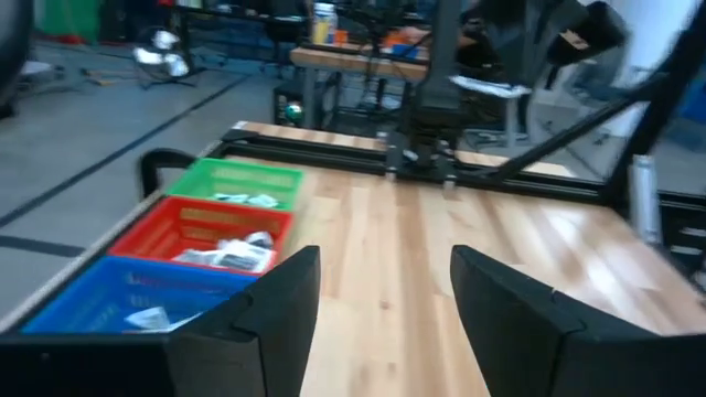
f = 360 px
> How long is a straight line from the fingertips to the blue bin at (126, 286)? Use centimeters.
32.3 cm.
